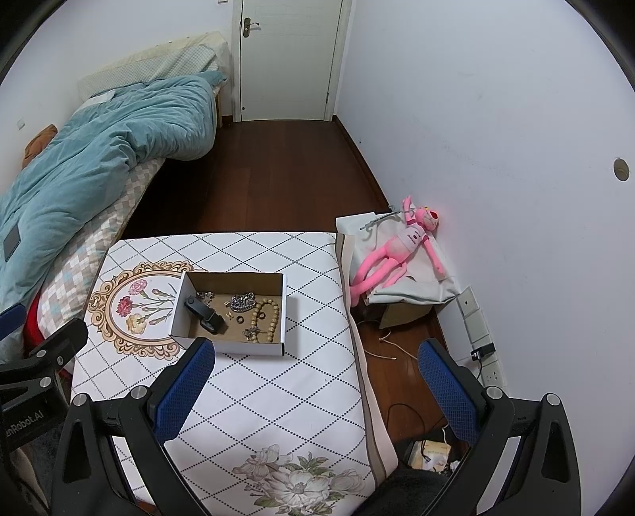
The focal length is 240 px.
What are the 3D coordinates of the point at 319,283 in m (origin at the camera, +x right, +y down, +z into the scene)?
(0.008, 0.027, 0.475)

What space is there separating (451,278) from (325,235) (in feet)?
1.67

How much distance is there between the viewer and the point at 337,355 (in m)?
0.40

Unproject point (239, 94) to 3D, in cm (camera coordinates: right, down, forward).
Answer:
(-67.4, -155.4, 168.5)

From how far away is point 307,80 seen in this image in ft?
5.49

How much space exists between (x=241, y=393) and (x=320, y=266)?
0.29m

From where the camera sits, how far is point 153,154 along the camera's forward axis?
0.69 m

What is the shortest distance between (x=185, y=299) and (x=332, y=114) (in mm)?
2262

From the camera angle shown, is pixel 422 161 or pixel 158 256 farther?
pixel 422 161

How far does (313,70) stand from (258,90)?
0.51 m

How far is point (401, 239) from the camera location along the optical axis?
0.84 meters

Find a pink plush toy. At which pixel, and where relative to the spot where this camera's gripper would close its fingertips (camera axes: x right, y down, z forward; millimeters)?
(397, 247), offset (293, -117, 716)

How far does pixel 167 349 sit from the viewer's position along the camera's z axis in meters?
0.36

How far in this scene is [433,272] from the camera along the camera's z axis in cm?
81.9

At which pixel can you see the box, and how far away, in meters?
(254, 347), 0.345 meters

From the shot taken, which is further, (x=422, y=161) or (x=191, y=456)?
(x=422, y=161)

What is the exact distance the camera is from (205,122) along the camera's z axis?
1.09 metres

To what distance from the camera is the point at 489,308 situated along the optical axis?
1.930 ft

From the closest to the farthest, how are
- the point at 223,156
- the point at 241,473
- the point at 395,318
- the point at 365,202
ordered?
the point at 241,473, the point at 395,318, the point at 365,202, the point at 223,156
